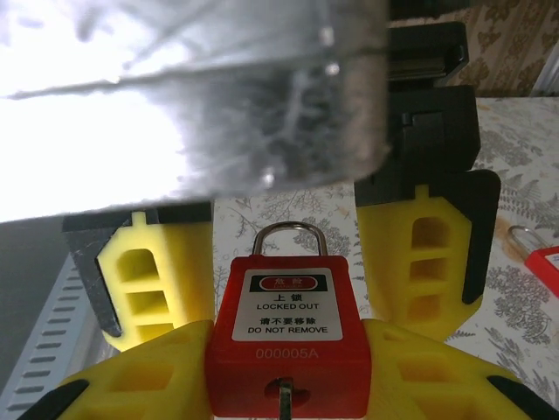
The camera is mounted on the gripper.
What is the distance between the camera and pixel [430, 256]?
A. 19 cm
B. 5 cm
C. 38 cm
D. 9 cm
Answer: D.
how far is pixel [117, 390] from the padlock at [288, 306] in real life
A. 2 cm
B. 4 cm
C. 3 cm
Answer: B.
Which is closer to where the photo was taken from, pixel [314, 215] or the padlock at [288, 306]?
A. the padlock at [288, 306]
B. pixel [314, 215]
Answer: A.
